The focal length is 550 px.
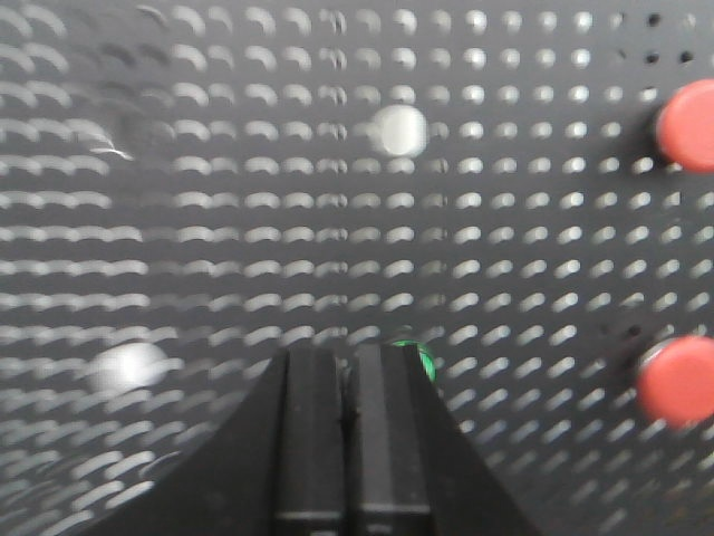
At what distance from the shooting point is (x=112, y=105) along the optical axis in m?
0.250

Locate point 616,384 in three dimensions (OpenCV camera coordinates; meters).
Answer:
(0.138, 0.071, 0.280)

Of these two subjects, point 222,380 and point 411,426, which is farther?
point 222,380

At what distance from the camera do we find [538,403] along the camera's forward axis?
0.280 meters

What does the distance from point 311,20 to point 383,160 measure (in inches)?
2.71

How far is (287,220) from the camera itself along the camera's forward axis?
25.9cm

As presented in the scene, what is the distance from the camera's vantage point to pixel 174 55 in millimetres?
248

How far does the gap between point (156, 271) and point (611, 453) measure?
0.248 meters

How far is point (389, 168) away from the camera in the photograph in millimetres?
259

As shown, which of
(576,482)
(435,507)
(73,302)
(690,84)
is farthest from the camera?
(576,482)

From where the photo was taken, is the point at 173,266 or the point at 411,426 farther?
the point at 173,266

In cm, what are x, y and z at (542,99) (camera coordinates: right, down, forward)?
(9.2, -6.6, 25.7)

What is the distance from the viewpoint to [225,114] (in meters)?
0.251

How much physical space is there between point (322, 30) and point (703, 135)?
0.168m

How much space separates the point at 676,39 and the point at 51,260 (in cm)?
30.8

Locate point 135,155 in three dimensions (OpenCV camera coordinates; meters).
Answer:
(-0.095, -0.040, 0.253)

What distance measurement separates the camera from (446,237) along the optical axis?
264mm

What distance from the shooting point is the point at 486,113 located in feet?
0.842

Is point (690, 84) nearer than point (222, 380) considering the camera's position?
Yes

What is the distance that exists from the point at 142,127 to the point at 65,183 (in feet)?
0.144

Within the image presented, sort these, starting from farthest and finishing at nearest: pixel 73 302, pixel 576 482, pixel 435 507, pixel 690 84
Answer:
pixel 576 482 → pixel 73 302 → pixel 690 84 → pixel 435 507

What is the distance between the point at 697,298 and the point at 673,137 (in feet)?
0.293

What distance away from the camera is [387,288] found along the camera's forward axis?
0.874ft
